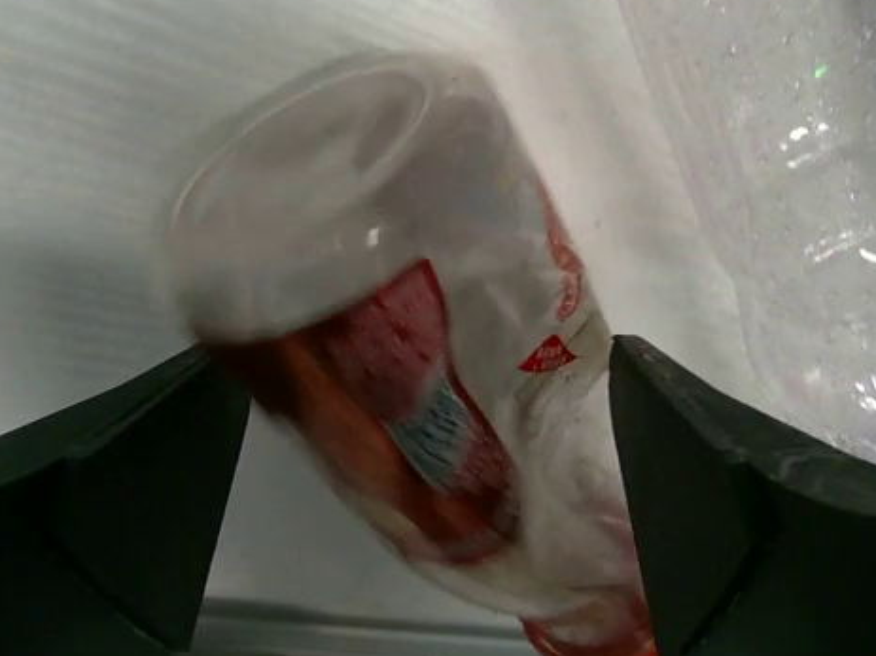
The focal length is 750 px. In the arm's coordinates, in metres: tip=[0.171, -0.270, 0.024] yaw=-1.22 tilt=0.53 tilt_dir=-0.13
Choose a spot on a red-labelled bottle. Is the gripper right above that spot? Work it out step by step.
Red-labelled bottle: at (402, 280)
Spot straight below the gripper: (426, 349)
Error right in the image ~ -0.007 m
Error up in the image ~ 0.024 m
Image right, in the arm's axes = (cos(yaw), sin(yaw)) = (cos(-1.22), sin(-1.22)) = (0.344, -0.939)
Image up, in the arm's axes = (-sin(yaw), cos(yaw)) = (0.939, 0.344)
Move = error right * image right + error up * image up = -0.007 * (0.344, -0.939) + 0.024 * (0.939, 0.344) = (0.020, 0.015) m
Target = tip + move = (0.171, -0.270) + (0.020, 0.015) = (0.191, -0.255) m
Length of the move = sqrt(0.020**2 + 0.015**2) = 0.025 m
Lined up (within 0.02 m)? 0.025 >= 0.02, so no
